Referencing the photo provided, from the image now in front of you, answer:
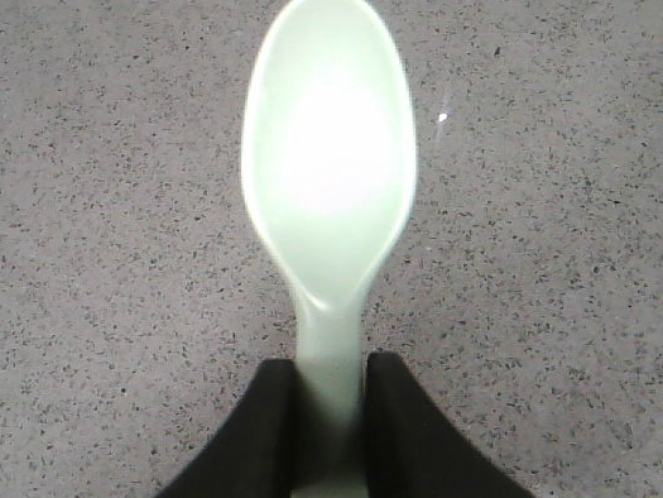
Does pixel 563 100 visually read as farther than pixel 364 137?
Yes

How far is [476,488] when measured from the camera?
76 millimetres

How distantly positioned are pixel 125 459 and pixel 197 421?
0.036m

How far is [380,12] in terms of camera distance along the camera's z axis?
0.383m

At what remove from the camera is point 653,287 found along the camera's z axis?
304 mm

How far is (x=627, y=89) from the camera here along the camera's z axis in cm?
34.7

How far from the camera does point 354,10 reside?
112 millimetres

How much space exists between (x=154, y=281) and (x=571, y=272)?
0.210 m

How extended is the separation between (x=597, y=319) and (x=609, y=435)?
0.053 m

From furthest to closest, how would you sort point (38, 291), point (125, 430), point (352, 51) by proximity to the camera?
point (38, 291)
point (125, 430)
point (352, 51)

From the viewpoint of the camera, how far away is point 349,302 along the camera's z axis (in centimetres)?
11.7

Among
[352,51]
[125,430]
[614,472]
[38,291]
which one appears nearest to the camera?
[352,51]

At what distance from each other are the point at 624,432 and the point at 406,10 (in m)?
0.262

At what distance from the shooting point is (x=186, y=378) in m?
0.306

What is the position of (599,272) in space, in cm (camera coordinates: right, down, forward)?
(13.1, 1.1, 30.9)

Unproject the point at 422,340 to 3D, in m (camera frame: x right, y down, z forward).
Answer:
(0.044, 0.044, 0.302)

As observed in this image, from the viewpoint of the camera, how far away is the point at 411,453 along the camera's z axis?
84 mm

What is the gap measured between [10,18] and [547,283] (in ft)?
1.210

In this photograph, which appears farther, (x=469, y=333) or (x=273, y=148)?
(x=469, y=333)

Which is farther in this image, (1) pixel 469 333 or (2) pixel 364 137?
(1) pixel 469 333

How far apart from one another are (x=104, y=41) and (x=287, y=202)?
0.327 m

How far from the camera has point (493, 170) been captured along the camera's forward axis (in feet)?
1.099

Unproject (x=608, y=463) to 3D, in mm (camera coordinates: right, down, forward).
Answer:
(120, 93, 276)
